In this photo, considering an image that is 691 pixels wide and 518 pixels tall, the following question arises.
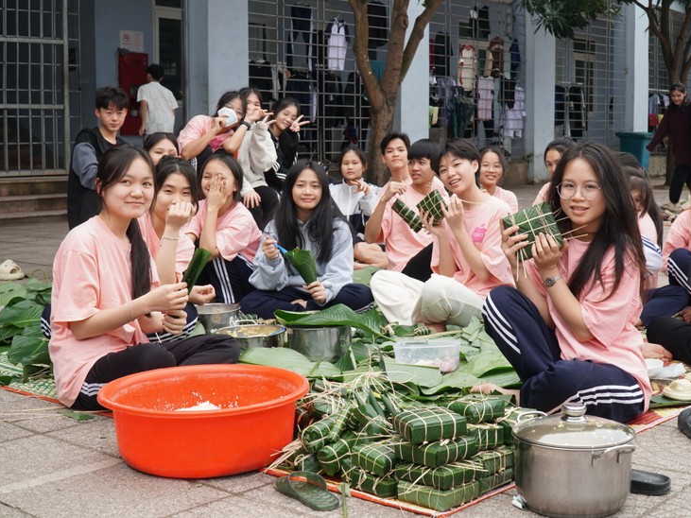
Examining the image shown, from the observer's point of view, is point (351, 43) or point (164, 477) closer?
point (164, 477)

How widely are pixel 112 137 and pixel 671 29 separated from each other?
18972 mm

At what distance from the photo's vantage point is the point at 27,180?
462 inches

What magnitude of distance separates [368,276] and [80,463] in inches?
136

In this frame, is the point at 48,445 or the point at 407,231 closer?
the point at 48,445

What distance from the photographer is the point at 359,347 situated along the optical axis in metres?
4.94

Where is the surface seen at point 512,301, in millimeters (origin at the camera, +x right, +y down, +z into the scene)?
(654, 164, 3824)

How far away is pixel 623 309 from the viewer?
12.2 feet

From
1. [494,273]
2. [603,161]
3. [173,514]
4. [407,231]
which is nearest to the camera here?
[173,514]

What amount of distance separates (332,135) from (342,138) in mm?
181

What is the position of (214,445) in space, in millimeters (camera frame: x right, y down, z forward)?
(-437, 621, 3266)

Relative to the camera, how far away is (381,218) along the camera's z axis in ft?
22.8

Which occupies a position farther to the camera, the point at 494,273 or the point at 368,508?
the point at 494,273

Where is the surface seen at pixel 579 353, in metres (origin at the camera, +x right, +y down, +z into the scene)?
(0.92, 0.37, 3.82)

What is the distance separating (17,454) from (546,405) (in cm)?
201

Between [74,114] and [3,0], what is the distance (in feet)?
5.24

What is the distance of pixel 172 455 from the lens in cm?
327

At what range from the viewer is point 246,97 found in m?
7.71

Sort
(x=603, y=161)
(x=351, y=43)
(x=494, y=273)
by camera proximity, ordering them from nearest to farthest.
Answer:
(x=603, y=161), (x=494, y=273), (x=351, y=43)

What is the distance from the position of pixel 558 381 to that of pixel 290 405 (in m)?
1.04

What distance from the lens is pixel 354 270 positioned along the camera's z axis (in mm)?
6929

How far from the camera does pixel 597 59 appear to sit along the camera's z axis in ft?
66.6

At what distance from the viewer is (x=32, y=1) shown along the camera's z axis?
1162 cm
